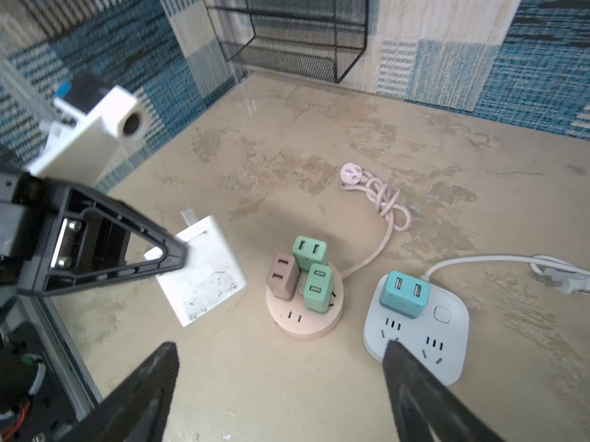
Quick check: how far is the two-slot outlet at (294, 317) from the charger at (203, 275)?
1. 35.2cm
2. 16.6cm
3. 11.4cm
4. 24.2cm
2

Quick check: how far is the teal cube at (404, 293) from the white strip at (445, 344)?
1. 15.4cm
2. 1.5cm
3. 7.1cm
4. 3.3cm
3

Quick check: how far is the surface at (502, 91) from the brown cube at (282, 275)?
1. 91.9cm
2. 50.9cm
2

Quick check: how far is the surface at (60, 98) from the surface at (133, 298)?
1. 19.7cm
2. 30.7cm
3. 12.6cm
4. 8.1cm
2

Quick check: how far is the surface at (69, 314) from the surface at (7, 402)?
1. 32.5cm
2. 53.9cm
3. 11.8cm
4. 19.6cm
3

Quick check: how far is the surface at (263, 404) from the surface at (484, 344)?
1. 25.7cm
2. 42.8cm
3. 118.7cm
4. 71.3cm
1

